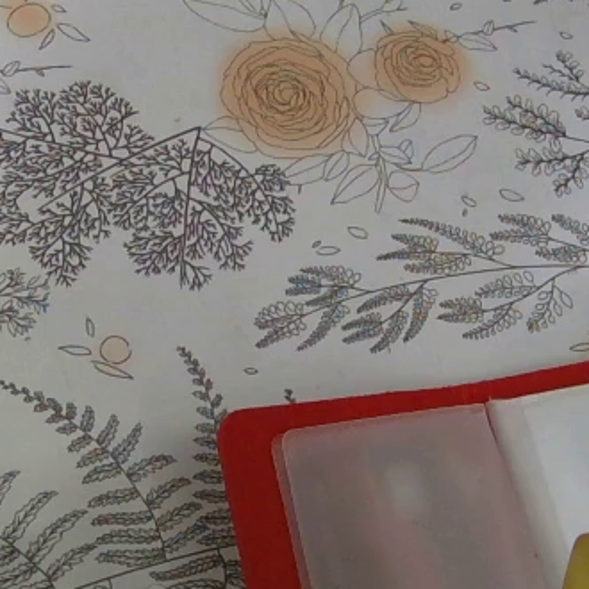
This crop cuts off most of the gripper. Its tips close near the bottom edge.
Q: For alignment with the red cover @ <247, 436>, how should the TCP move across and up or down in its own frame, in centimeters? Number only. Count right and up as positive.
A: 0.8, -2.2
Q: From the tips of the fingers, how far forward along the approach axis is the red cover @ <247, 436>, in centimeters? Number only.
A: 6.3
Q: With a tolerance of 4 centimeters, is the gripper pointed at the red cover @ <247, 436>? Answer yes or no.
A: Yes
